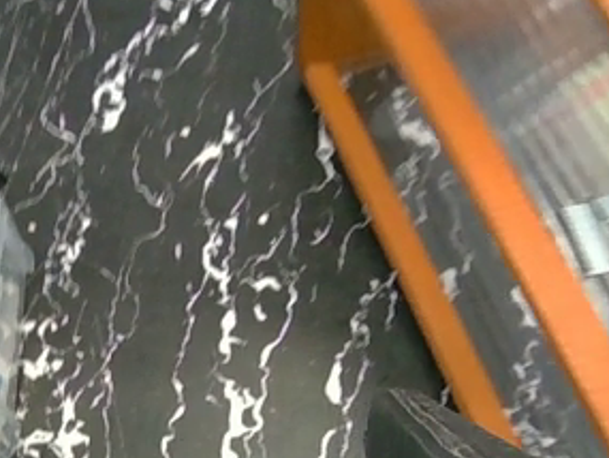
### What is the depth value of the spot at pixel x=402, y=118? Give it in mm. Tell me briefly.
Looks like 595 millimetres.

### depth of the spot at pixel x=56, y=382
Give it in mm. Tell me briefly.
492 millimetres from the camera.

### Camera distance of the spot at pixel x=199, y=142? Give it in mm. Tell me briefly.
About 587 millimetres.

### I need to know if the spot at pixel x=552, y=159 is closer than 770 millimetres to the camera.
Yes.

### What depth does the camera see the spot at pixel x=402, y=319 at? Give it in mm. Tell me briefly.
Roughly 520 millimetres from the viewpoint.

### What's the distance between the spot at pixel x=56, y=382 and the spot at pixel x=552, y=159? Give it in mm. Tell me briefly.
Close to 301 millimetres.

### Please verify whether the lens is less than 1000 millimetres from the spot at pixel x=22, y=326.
Yes.

